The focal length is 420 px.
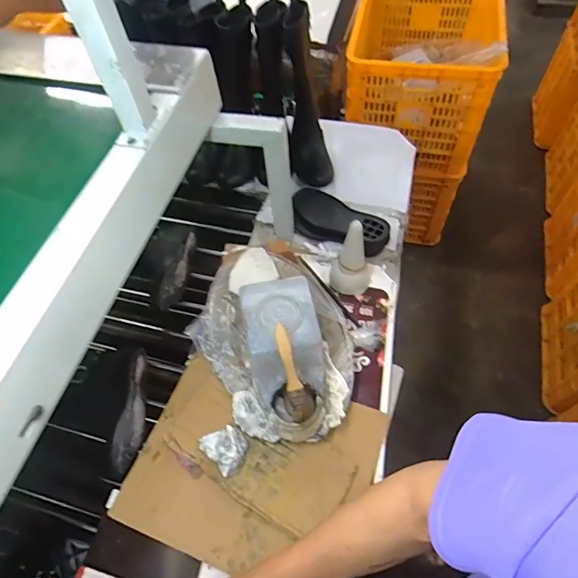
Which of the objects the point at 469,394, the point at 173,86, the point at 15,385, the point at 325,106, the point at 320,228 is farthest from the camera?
the point at 325,106

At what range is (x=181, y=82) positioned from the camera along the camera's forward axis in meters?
0.524

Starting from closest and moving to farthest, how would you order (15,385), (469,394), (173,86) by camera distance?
(15,385) → (173,86) → (469,394)

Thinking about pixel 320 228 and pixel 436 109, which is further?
pixel 436 109

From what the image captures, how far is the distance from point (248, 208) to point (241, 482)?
0.561 metres

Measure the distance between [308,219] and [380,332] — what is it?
263 mm

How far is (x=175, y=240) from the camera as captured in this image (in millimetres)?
815

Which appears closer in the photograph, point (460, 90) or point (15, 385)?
point (15, 385)

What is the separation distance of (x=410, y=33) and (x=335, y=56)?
500 millimetres

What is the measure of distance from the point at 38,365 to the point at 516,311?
1.604 m

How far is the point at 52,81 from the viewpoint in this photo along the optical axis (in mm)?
560

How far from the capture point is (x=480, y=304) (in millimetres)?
1602

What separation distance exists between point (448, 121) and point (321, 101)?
0.502 metres

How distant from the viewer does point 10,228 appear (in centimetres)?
45.6

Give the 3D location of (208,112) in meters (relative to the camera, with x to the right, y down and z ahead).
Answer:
(-0.117, -0.256, 0.604)

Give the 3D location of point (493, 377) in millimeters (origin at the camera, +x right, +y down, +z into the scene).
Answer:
(707, 305, 1440)

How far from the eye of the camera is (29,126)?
526 millimetres

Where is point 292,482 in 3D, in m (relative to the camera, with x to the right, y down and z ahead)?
(0.005, 0.263, 0.568)

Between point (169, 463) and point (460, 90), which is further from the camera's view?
point (460, 90)

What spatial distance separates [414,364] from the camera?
150.5cm

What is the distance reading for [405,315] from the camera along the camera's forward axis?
157.2 cm

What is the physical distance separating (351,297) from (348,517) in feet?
1.333

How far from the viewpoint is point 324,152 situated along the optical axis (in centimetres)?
89.4
